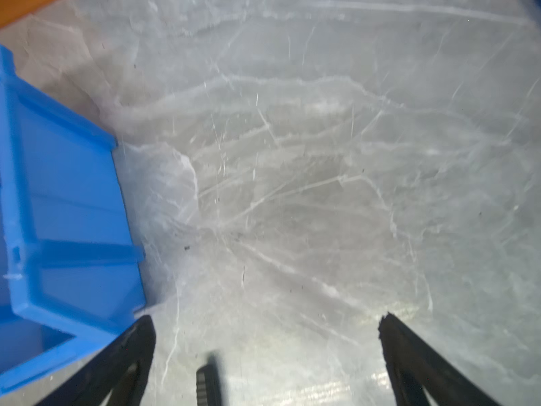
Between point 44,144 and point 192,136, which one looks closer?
point 44,144

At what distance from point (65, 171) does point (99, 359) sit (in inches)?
7.59

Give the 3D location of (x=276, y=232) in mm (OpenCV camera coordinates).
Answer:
(5, 28, 227)

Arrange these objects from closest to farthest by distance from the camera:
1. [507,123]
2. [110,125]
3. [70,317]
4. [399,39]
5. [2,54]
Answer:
[70,317] → [2,54] → [507,123] → [399,39] → [110,125]

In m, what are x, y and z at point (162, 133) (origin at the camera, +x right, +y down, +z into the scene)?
(-0.131, -0.078, 0.271)

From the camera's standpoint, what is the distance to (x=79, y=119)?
0.23 m

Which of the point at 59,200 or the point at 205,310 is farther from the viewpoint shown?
the point at 205,310

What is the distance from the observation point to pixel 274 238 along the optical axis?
226mm

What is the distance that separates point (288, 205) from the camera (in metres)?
0.23

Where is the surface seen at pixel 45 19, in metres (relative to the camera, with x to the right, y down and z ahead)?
(-0.358, -0.274, 0.348)

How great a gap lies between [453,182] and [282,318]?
194mm

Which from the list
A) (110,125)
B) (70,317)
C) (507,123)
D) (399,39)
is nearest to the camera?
(70,317)

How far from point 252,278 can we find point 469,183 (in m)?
0.21

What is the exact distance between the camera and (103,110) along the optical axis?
0.963 feet

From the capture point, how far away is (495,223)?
0.20 m

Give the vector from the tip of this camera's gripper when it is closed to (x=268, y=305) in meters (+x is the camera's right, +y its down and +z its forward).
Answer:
(0.000, 0.042, 0.120)

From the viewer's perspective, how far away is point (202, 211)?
24.4cm

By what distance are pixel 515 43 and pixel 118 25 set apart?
477 millimetres

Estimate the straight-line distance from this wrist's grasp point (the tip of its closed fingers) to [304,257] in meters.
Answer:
0.13

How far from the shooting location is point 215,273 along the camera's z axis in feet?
0.75

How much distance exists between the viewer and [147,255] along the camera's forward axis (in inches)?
9.63

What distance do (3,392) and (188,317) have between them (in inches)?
5.82

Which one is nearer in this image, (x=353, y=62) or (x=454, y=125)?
(x=454, y=125)

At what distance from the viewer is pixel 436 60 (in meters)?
0.23

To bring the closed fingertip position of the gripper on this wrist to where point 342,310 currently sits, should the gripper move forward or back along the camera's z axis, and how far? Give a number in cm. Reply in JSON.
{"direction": "forward", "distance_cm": 10.9}

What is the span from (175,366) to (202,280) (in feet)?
0.25

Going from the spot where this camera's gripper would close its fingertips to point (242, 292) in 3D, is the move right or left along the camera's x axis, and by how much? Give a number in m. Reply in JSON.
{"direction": "left", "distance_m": 0.025}
